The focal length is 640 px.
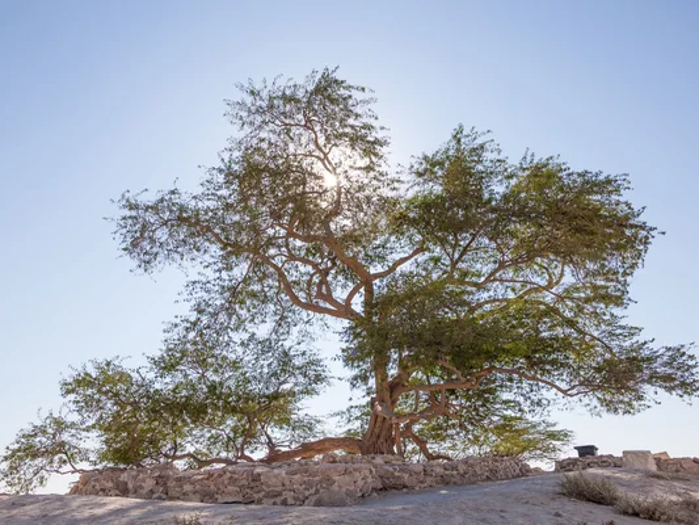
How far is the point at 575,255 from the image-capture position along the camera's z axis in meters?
18.0

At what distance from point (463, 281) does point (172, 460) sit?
9.98 metres

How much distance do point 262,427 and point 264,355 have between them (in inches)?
86.7

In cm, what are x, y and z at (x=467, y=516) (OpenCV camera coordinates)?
(163, 350, 881)

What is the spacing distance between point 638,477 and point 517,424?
9729 millimetres

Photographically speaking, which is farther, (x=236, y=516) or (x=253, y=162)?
(x=253, y=162)

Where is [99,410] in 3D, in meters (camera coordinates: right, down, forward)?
(-7.14, 4.21, 18.15)

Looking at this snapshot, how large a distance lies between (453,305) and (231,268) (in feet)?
23.2

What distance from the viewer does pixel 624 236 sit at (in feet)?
57.7

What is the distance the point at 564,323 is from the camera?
18329mm

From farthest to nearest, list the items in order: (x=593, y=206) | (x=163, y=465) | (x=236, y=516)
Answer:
(x=593, y=206)
(x=163, y=465)
(x=236, y=516)

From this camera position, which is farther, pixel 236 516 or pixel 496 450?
pixel 496 450

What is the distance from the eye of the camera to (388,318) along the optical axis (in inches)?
627

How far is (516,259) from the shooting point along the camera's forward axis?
18791 millimetres

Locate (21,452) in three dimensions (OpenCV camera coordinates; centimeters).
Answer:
(-917, 530, 1778)

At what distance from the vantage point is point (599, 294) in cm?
1821

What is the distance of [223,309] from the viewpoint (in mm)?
19402

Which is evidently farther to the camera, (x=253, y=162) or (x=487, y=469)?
(x=253, y=162)

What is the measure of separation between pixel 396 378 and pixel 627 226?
768 cm

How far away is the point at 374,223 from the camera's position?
1929cm

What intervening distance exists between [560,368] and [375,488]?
24.8 ft

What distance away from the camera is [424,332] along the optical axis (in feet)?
49.1

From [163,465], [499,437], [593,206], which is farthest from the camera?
[499,437]
